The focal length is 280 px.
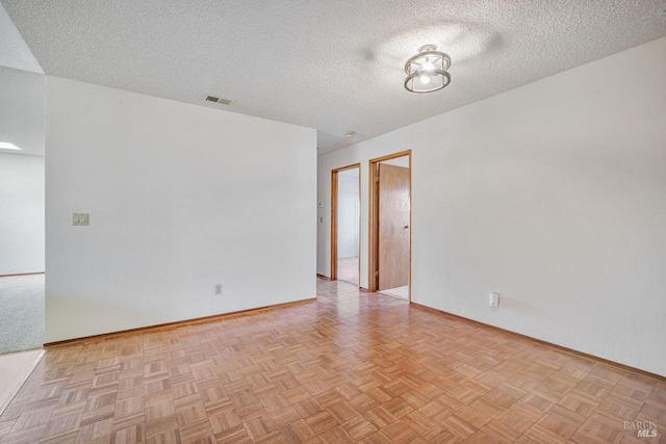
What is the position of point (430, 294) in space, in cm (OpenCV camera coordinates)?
(122, 92, 353)

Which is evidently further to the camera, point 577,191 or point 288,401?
point 577,191

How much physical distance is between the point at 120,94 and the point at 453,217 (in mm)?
3743

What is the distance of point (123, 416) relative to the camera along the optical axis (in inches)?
63.5

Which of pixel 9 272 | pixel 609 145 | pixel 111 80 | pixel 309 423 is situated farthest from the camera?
pixel 9 272

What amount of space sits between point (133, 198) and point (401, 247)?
12.3ft

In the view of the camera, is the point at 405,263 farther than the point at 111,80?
Yes

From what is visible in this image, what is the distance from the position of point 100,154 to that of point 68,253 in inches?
37.9

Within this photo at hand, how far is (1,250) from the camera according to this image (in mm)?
5445

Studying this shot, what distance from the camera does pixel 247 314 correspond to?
3.38 m

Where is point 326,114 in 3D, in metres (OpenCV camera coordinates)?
(-0.08, -1.31, 3.43)

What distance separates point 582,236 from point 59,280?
179 inches

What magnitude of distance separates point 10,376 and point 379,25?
11.7ft

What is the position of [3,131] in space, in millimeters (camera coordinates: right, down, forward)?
(-4891, -1345, 4168)

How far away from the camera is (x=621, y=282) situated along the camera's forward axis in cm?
213

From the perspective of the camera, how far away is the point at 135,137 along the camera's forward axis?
2.83 metres

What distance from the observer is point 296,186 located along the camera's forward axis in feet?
12.6

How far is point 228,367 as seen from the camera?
2162 millimetres

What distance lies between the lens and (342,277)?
5602 millimetres

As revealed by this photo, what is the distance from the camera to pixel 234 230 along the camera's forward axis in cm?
337

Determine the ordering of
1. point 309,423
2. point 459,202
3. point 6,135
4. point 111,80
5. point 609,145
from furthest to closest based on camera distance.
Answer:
point 6,135
point 459,202
point 111,80
point 609,145
point 309,423

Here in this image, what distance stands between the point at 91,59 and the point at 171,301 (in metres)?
2.28

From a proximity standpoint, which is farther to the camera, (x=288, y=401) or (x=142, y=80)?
(x=142, y=80)
